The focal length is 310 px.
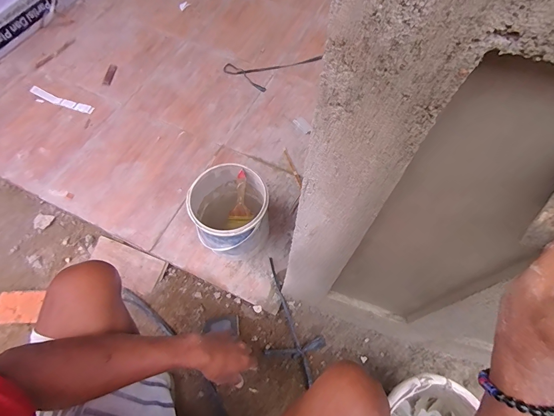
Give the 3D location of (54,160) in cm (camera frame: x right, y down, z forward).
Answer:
(-66.0, -14.1, 93.0)

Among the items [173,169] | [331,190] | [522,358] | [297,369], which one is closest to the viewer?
[522,358]

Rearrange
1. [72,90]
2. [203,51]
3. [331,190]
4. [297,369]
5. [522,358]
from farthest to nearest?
[203,51], [72,90], [297,369], [331,190], [522,358]

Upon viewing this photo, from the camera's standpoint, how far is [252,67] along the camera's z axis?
1152 mm

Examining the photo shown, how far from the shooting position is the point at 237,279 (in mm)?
799

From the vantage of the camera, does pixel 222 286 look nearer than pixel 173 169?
Yes

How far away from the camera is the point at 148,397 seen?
48.9cm

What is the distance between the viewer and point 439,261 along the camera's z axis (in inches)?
17.23

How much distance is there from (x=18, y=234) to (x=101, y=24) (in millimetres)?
834

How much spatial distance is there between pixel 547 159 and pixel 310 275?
1.348 feet

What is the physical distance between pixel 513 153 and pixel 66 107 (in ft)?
3.903

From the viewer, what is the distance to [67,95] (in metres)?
1.047

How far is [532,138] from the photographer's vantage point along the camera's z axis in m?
0.232

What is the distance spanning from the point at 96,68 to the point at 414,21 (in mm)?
1227

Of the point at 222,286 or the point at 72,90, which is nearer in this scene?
the point at 222,286

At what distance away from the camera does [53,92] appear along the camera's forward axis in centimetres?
105.8

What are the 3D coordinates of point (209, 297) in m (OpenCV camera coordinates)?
(-0.171, 0.226, 0.791)

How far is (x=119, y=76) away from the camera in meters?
1.096

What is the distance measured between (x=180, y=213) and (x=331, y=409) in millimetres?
631

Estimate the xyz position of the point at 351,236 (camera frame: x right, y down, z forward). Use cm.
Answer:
(9.9, 3.7, 41.7)

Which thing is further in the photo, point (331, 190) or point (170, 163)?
point (170, 163)

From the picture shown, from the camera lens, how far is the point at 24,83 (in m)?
1.067

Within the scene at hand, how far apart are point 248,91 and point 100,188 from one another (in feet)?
1.875
